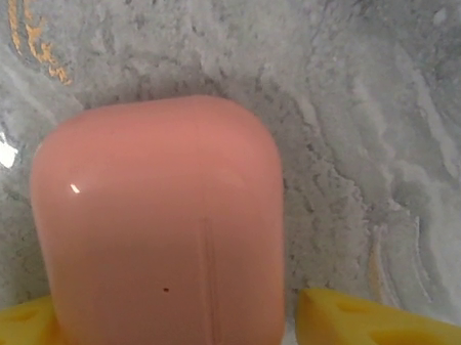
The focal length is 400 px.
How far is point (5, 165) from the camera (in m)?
0.081
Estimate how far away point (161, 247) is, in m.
0.065
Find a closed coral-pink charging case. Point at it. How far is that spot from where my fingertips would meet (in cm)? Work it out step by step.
Where the fingertips would meet: pixel (186, 309), depth ≈ 9.4 cm
Closed coral-pink charging case: pixel (160, 240), depth ≈ 6.5 cm
Ahead = object depth - fingertip depth = 6.5 - 9.4 = -2.9 cm
Right of the fingertips ≈ -0.5 cm
Down from the fingertips ≈ -2.2 cm
Total distance = √(ahead² + right² + down²) = √((-2.9)² + (-0.5)² + (-2.2)²) = 3.7 cm
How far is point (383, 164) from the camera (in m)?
0.085
